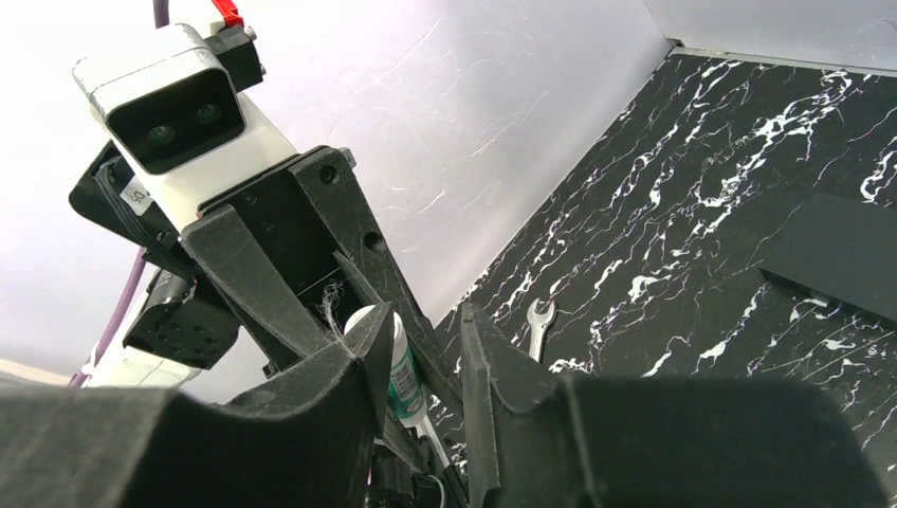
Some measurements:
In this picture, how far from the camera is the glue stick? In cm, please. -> Roughly 16.2 centimetres
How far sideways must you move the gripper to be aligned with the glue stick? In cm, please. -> 0.7 centimetres left
